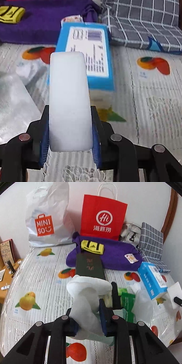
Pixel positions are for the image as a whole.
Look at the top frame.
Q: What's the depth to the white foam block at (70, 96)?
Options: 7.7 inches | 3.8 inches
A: 3.8 inches
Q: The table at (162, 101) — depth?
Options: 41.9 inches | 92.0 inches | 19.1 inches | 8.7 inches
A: 8.7 inches
